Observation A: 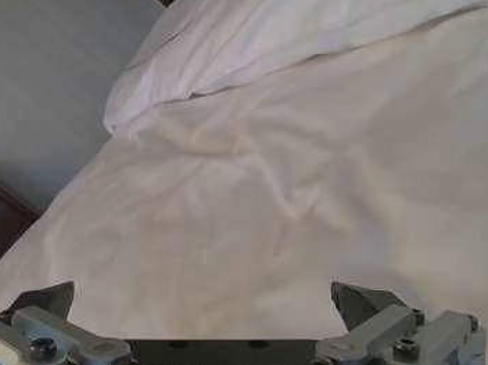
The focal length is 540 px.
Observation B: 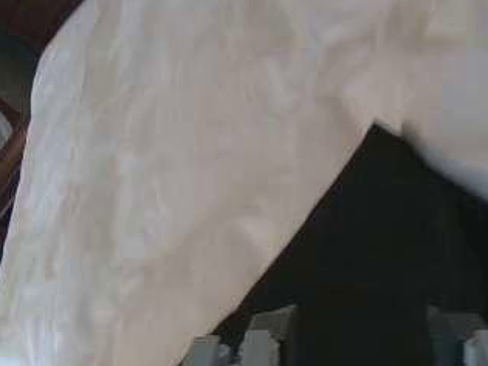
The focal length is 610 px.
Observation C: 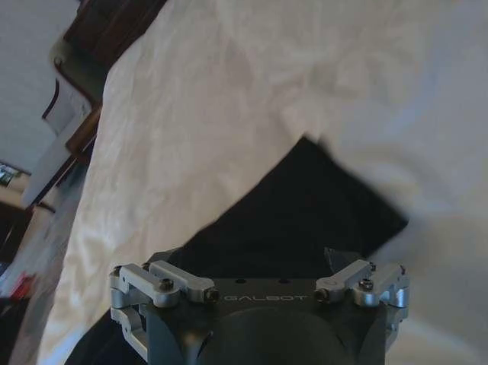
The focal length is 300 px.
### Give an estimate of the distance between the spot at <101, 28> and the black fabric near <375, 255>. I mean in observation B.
101.3 cm

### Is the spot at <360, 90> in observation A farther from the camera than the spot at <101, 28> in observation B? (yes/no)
no

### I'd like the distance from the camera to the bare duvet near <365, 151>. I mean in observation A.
36.6 cm

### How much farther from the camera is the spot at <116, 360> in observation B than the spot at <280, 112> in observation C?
11.2 cm

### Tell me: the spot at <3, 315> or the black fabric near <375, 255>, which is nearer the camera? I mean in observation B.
the black fabric near <375, 255>

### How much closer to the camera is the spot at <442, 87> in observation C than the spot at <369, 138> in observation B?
10.5 cm

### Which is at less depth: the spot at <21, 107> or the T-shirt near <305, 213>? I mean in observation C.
the T-shirt near <305, 213>

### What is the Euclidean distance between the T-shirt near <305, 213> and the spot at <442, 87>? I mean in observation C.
17.0 cm

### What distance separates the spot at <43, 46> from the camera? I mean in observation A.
325.1 cm

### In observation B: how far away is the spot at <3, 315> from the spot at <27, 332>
14.4 cm

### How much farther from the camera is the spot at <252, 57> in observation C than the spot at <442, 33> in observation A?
14.1 cm

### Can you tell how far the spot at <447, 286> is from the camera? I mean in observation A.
24.9 cm

